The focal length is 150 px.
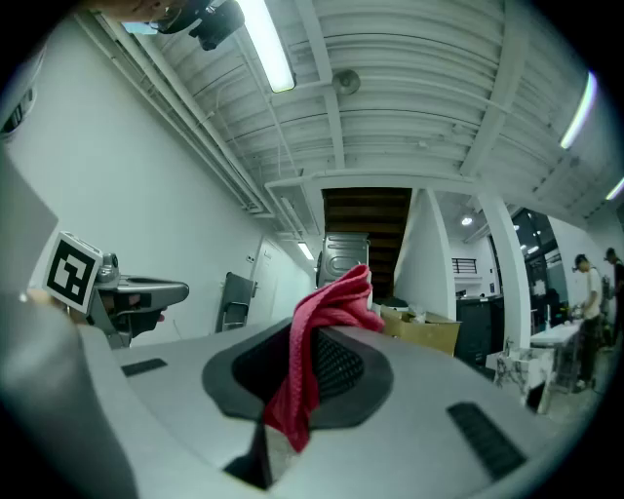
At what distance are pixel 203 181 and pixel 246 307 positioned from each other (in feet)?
6.406

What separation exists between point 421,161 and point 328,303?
2215mm

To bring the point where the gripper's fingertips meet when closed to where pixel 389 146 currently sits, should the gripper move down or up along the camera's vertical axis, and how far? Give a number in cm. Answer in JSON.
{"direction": "up", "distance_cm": 124.1}

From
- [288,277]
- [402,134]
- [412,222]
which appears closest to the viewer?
[402,134]

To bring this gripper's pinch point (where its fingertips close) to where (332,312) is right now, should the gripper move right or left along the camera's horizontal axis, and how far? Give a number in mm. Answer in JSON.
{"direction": "right", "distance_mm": 28}

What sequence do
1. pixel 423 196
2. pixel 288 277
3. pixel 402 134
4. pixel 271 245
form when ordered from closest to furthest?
pixel 402 134 → pixel 423 196 → pixel 271 245 → pixel 288 277

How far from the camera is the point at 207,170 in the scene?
1625mm

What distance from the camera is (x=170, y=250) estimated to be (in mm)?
1282

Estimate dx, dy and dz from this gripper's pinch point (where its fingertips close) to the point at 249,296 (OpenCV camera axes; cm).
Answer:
(-88.9, 73.3, 217.6)

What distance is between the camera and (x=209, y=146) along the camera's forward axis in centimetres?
130.8

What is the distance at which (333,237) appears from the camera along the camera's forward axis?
1.605m

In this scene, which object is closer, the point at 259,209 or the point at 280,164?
the point at 280,164

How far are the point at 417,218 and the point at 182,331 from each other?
3.398 meters

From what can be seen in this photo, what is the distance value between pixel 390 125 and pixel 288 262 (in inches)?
142.50

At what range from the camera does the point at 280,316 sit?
12.094 feet

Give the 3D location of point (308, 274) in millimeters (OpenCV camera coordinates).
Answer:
(172, 893, 5128)

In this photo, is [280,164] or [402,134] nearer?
[402,134]

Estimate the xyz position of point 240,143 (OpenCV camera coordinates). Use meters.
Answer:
(-0.822, -1.372, 1.591)

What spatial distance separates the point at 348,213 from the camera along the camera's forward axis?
2.157 meters

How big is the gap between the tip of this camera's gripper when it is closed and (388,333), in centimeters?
133.0

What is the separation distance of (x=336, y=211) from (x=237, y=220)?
1.608 m

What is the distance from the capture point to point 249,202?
231.6 cm

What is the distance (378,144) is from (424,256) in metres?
1.466

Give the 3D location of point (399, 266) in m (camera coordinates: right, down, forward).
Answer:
(1.736, 0.319, 2.392)

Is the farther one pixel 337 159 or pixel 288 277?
pixel 288 277

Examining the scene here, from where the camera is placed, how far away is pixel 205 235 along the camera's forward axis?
5.667 ft

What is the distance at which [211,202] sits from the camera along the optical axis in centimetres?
176.6
